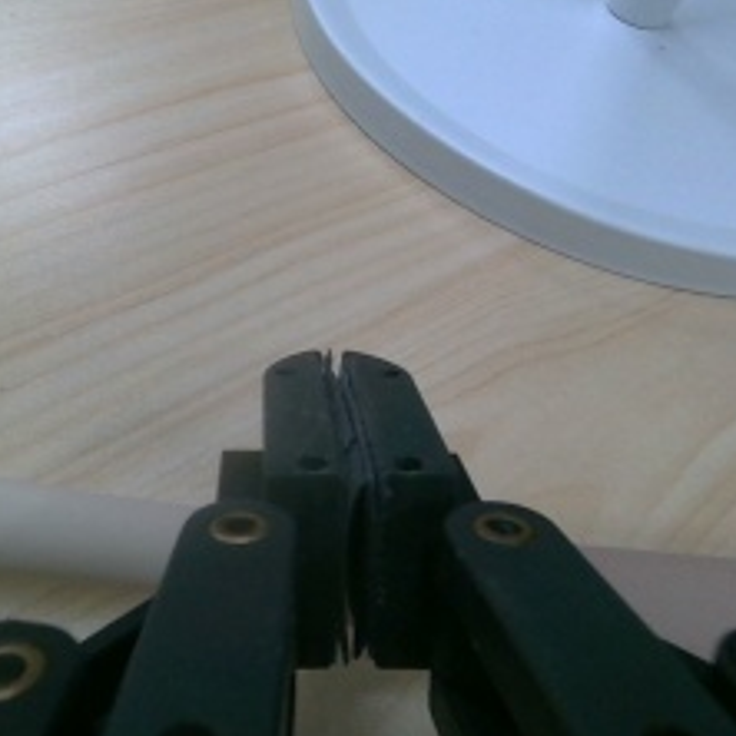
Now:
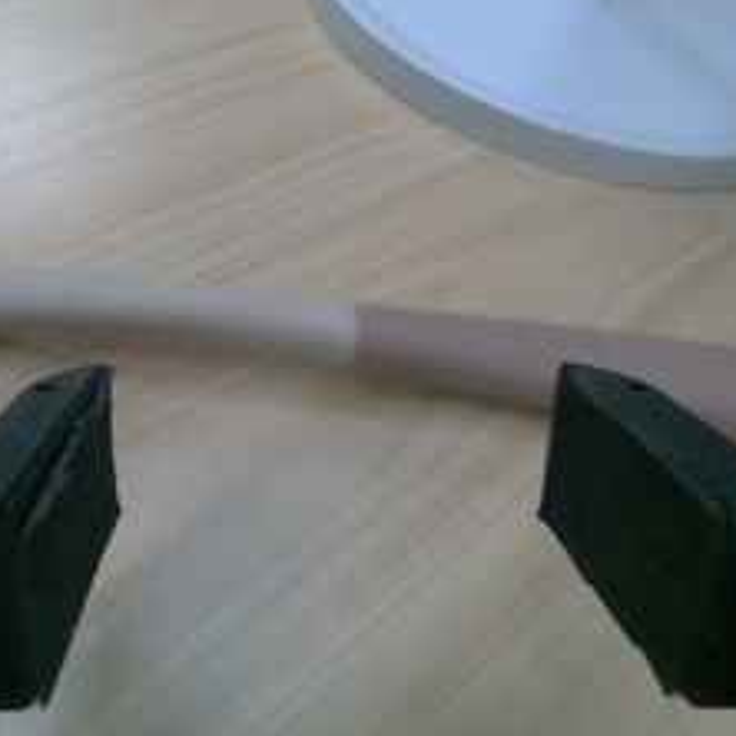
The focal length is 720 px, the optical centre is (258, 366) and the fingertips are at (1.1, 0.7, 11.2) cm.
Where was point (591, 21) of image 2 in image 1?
[643, 74]
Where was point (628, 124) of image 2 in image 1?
[695, 215]
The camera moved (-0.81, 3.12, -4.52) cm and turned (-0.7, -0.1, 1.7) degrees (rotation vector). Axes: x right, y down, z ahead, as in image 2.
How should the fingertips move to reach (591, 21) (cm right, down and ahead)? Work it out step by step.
In image 1: (643, 74)
Lens distortion: small
With the camera's turn undone = (643, 74) rotated by (0.7, 0.1, -1.7) degrees = (638, 52)
Disparity in x = 638 - 591 = 47 px
Pixels from centre = 638 - 258 = 380 px
Depth = (focal length × move right - pixels from centre × move ahead) / disparity = (720 × (-0.81) - 380 × (-4.52)) / 47 = (-583.2 - (-1717.6)) / 47 = 1134.4 / 47 = 24.1 cm
Right of the camera ≈ 11.3 cm
Down from the camera ≈ -11.7 cm
Offset = (right, down, depth) - fingertips = (11.3, -11.7, 24.1) - (1.1, 0.7, 11.2) = (10.2, -12.4, 12.9) cm
Between the fingers? no
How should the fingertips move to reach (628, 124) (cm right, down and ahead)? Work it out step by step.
In image 1: (695, 215)
Lens distortion: small
With the camera's turn undone = (695, 215) rotated by (0.7, 0.1, -1.7) degrees = (693, 193)
Disparity in y = 193 - 124 = 69 px
Pixels from centre = 193 - 366 = -173 px
Depth = (focal length × move down - pixels from centre × move ahead) / disparity = (720 × 3.12 - (-173) × (-4.52)) / 69 = (2246.4 - 781.96) / 69 = 1464.44 / 69 = 21.2 cm
Right of the camera = (x - centre x) × depth / focal length = (628 - 258) × 21.2 / 720 = 10.9 cm
Down from the camera = (y - centre y) × depth / focal length = (124 - 366) × 21.2 / 720 = -7.1 cm
Offset = (right, down, depth) - fingertips = (10.9, -7.1, 21.2) - (1.1, 0.7, 11.2) = (9.8, -7.8, 10.0) cm
Between the fingers? no
